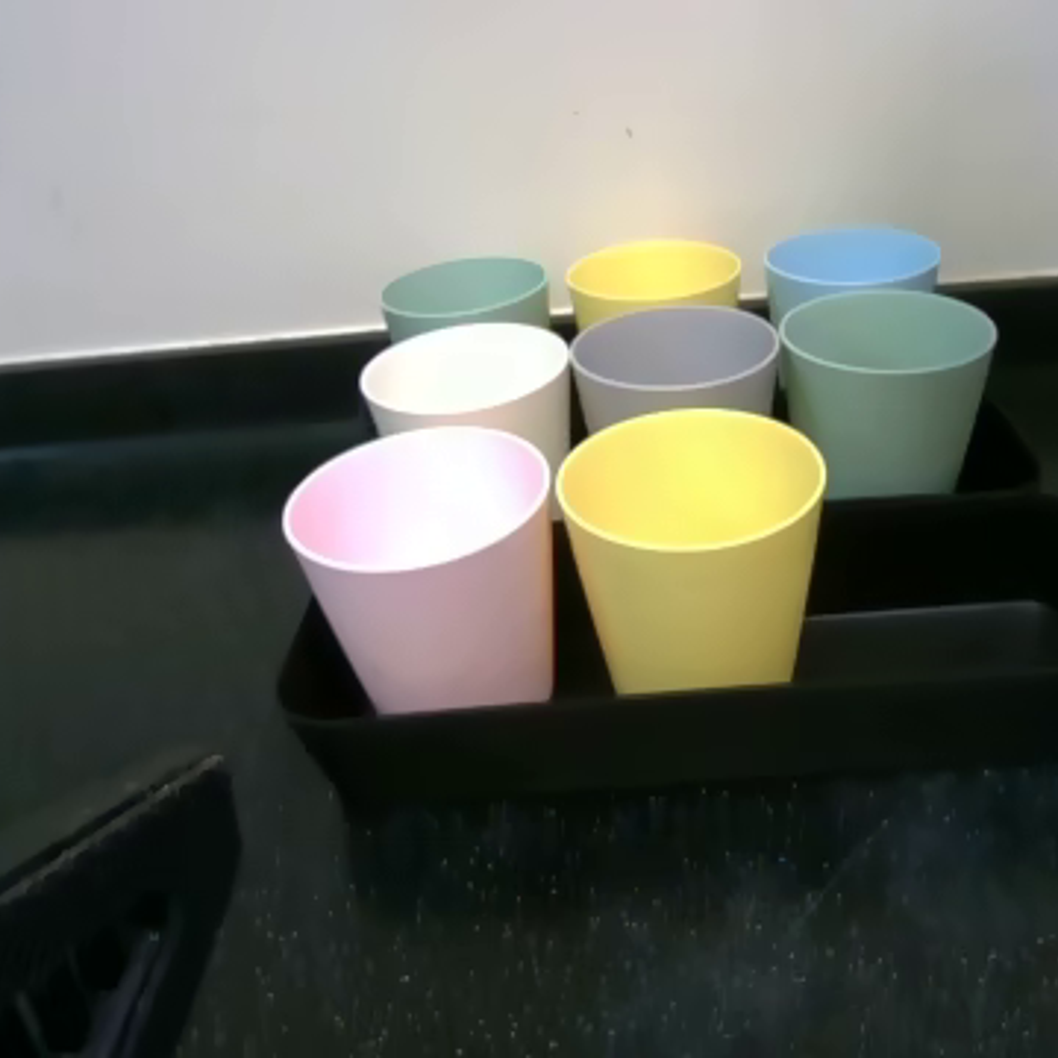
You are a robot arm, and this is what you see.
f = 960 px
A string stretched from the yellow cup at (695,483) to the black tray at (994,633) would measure 4.8 in.
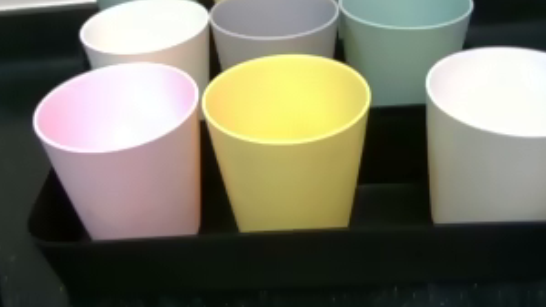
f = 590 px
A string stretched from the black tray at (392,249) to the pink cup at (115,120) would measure 5.8 in.
